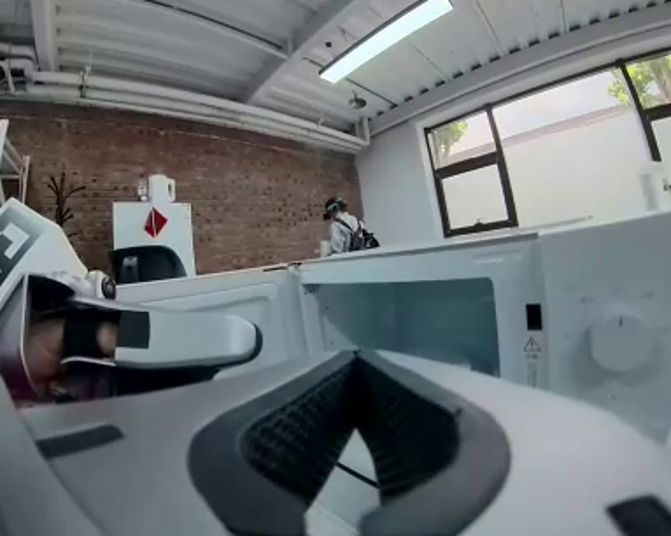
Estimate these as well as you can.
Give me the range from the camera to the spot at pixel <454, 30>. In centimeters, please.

156.8cm.

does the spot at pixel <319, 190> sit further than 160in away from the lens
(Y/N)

N.

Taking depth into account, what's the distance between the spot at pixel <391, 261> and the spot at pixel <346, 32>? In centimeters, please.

229.6cm.

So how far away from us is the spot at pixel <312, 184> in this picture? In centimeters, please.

312.2cm.

